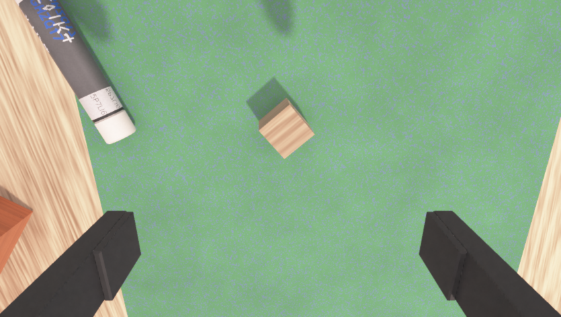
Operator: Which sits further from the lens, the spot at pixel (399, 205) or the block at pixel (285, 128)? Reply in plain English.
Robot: Depth comparison of the block at pixel (285, 128) and the spot at pixel (399, 205): the farther is the spot at pixel (399, 205).
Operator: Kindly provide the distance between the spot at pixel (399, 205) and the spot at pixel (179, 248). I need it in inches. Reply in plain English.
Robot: The Euclidean distance from the spot at pixel (399, 205) to the spot at pixel (179, 248) measures 6.5 in.
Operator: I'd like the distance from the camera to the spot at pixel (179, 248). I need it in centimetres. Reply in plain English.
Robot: Measured from the camera, the spot at pixel (179, 248) is 24.1 cm away.
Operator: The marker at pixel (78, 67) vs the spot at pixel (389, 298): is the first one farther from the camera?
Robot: no
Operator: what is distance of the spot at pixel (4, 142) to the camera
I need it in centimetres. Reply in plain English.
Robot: The distance between the lens and the spot at pixel (4, 142) is 20.7 cm.
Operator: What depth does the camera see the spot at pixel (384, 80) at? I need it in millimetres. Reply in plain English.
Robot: The z-distance from the camera to the spot at pixel (384, 80) is 208 mm.
